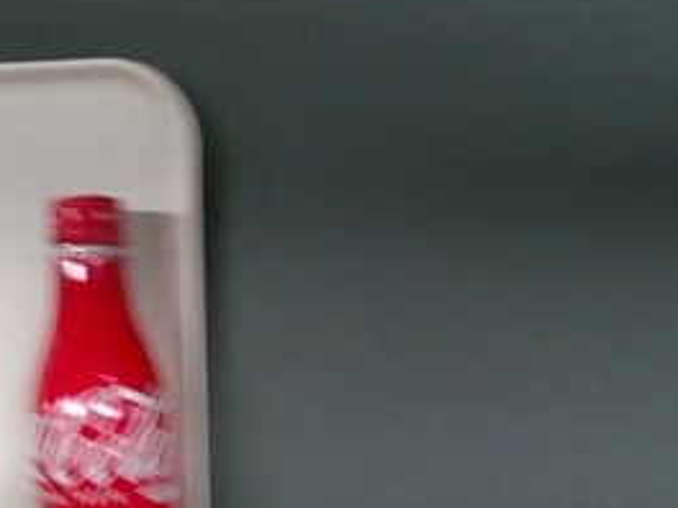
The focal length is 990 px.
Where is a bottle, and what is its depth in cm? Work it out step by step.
Location: (104, 460)
Endpoints: (32, 458), (175, 449)
Apparent size = sqrt((175 - 32)**2 + (458 - 449)**2) = 143 px
Real size ~ 5.3 cm
Depth = focal length * real size / apparent size = 990 * 5.3 / 143 = 36.7 cm
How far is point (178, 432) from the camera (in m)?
0.401
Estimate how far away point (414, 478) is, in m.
0.397
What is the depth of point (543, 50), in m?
0.384
